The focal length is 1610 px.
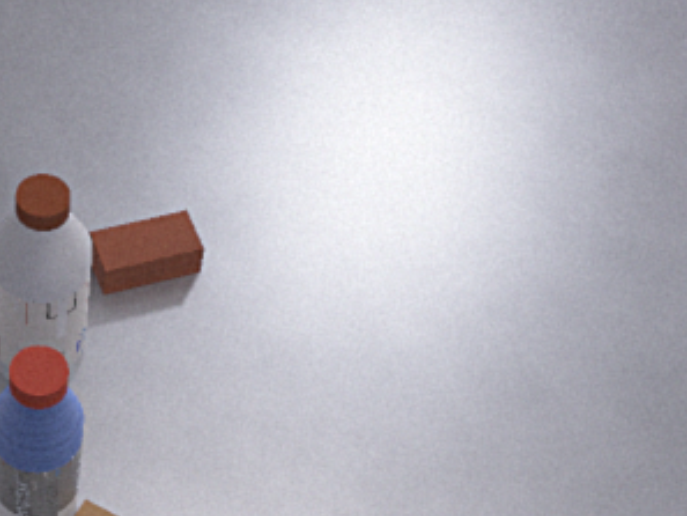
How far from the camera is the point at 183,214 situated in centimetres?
102.8

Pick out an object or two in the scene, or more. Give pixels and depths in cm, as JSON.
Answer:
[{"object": "bottle", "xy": [35, 450], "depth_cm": 81.1}]

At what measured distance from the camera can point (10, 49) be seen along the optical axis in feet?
3.688

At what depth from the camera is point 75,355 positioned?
3.128 feet

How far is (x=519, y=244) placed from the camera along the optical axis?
1.094 meters

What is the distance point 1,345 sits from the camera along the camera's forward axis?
3.081 feet
